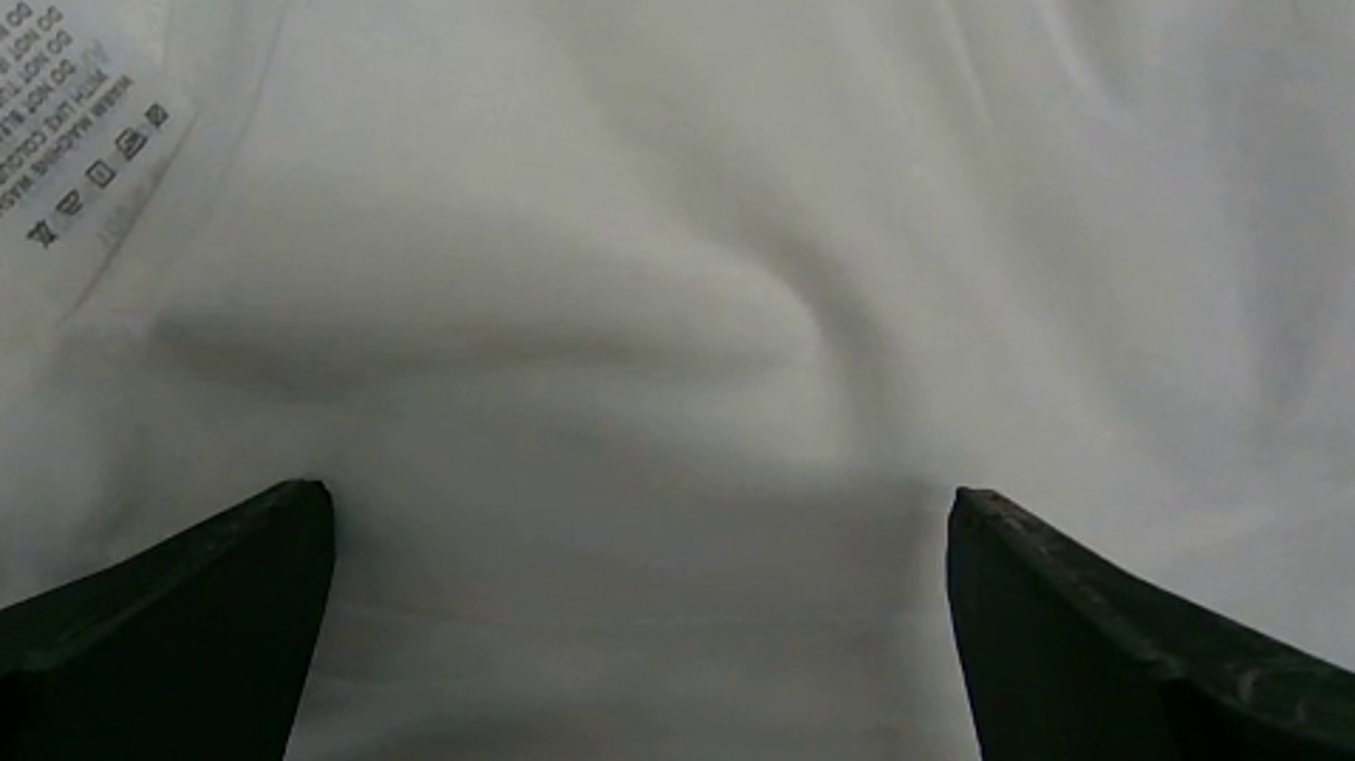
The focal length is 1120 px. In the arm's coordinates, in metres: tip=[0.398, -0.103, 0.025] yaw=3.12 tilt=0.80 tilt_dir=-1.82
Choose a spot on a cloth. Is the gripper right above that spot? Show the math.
Cloth: at (765, 123)
Spot straight below the gripper: (626, 505)
Gap right in the picture ≈ 0.020 m
Gap up in the picture ≈ 0.052 m
Picture right, in the arm's axes = (cos(yaw), sin(yaw)) = (cos(3.12), sin(3.12)) = (-1.000, 0.022)
Picture up, in the arm's axes = (-sin(yaw), cos(yaw)) = (-0.022, -1.000)
Move = gap right × picture right + gap up × picture up = 0.020 × (-1.000, 0.022) + 0.052 × (-0.022, -1.000) = (-0.021, -0.052) m
New position = tip + move = (0.398, -0.103) + (-0.021, -0.052) = (0.377, -0.155) m
Distance to move = √((-0.021)² + (-0.052)²) = 0.056 m
Lined up (within 0.02 m)? 0.056 ≥ 0.02, so no
